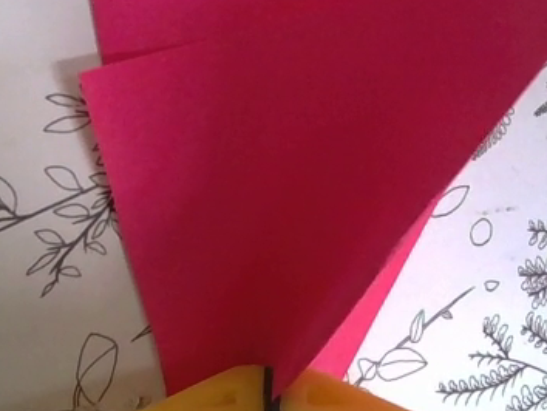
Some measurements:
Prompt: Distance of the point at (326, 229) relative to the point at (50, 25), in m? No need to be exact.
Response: ~0.05 m

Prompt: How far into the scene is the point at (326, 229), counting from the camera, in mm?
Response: ~100 mm

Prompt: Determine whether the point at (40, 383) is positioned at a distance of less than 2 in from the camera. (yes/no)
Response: no

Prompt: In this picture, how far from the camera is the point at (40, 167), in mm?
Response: ~82 mm

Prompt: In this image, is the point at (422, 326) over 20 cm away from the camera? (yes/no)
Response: no

